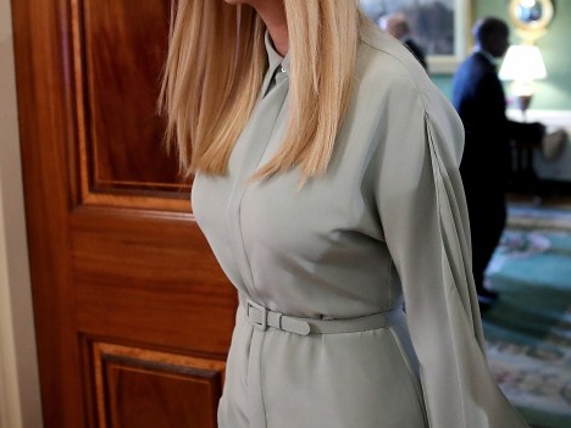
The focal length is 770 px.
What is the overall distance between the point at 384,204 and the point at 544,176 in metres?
6.03

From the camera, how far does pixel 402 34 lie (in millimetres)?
4441

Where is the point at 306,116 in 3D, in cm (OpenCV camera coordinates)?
(3, -13, 101)

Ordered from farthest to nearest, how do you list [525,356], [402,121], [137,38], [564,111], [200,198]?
1. [564,111]
2. [525,356]
3. [137,38]
4. [200,198]
5. [402,121]

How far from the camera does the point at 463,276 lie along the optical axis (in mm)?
1033

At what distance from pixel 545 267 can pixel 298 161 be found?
14.2 feet

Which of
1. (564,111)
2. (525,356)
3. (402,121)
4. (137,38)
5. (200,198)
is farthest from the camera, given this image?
(564,111)

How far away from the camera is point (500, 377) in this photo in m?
3.41

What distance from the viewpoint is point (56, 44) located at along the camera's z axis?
164cm

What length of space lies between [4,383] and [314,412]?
3.30ft

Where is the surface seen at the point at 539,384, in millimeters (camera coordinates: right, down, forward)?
(1077, 720, 3324)

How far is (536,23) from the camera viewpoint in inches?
239

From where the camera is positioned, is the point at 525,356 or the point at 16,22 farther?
the point at 525,356

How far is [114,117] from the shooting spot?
64.5 inches

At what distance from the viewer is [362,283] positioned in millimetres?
1077

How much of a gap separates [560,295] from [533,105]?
246 cm

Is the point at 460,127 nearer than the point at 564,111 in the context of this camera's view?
Yes

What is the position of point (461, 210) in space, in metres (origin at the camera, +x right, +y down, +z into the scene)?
(0.24, -0.01, 1.04)

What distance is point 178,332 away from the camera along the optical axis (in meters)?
1.67

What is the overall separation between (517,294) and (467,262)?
362cm

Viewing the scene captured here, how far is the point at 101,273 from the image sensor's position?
1.72m

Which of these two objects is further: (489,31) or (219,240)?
(489,31)

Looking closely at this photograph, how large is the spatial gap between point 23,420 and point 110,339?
31 cm
